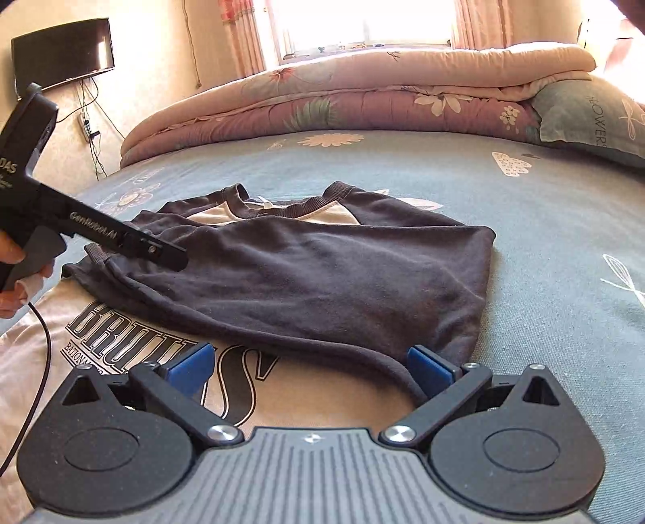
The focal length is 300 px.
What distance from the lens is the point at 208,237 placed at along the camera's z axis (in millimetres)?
298

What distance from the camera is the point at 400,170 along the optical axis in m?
0.404

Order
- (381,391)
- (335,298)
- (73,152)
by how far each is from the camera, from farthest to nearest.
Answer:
(73,152) > (335,298) > (381,391)

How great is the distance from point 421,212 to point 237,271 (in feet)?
0.576

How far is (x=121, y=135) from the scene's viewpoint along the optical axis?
156.9 cm

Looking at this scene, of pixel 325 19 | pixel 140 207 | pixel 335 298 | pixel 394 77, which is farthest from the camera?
pixel 325 19

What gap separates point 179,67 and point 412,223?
258.9 cm

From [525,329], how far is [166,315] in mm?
253

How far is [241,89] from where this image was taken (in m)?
0.806

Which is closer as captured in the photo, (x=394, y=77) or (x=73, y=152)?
(x=394, y=77)

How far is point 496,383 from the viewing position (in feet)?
0.242

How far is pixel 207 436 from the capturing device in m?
0.053

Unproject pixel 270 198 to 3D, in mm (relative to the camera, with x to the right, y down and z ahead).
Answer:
(-56, -106, 396)

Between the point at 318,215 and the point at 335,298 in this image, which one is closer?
the point at 335,298

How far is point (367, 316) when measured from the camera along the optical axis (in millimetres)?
165

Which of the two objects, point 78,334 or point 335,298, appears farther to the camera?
point 78,334

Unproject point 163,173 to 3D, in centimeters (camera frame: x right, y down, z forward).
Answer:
(-38.5, -26.9, 68.2)

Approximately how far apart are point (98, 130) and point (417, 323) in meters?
2.102

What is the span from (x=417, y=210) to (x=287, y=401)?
21.3 cm

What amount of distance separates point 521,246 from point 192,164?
2.408ft

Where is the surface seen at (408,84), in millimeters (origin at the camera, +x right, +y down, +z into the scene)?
(251, -499, 634)

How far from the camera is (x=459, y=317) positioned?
0.500 ft

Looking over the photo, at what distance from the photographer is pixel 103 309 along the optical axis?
24.2 cm
